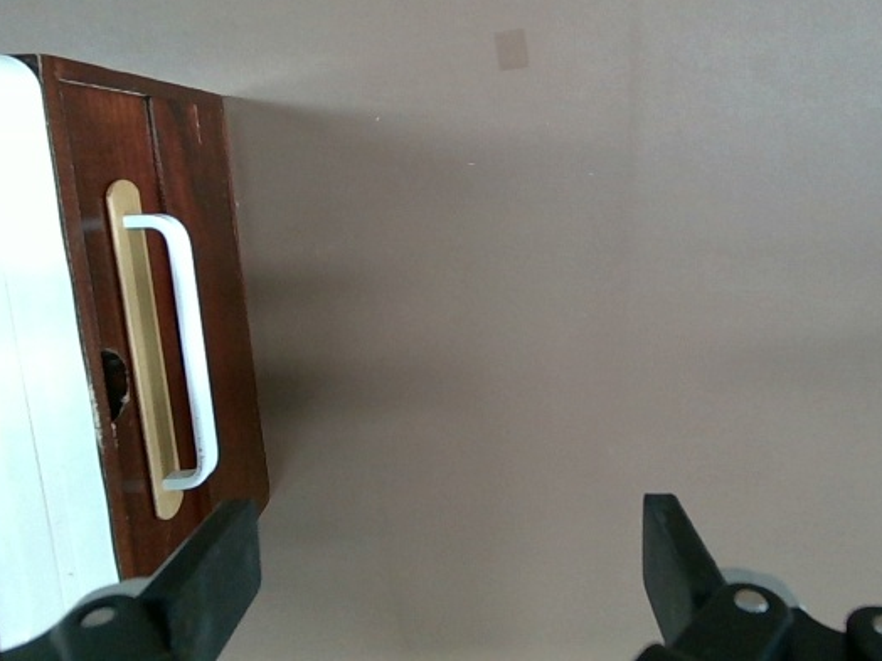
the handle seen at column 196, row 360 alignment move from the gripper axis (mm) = left by 166 and down by 42
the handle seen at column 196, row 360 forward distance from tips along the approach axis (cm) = 22
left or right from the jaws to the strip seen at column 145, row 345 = left
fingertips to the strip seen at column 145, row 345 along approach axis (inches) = 9
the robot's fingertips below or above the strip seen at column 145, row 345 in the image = below
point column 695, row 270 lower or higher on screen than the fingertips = higher
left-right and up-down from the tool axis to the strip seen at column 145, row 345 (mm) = left by 192 and down by 30
